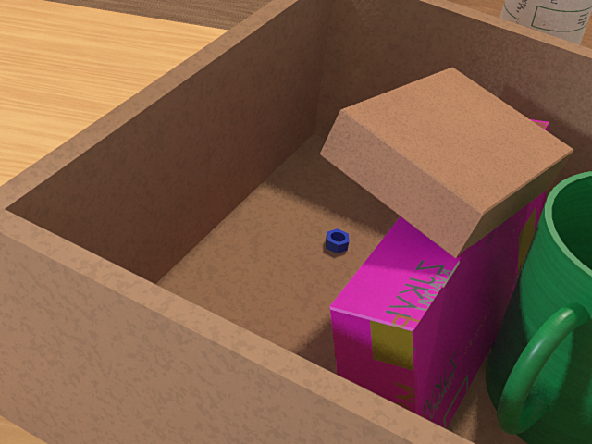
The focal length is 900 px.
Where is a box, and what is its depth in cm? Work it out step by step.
Position in the image: (446, 156)
Endpoints: (375, 97), (520, 208)
Size in the image = √((520 - 375)² + (208 - 97)²) = 183 px
Physical size ≈ 8.8 cm
Depth = focal length · physical size / size in the image = 900 · 8.8 / 183 = 43.3 cm
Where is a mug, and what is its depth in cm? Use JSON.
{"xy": [529, 307], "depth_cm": 40.2}
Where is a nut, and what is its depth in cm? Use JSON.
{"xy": [338, 244], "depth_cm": 51.4}
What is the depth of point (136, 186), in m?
0.423
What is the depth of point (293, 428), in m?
0.304
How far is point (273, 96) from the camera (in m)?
0.525
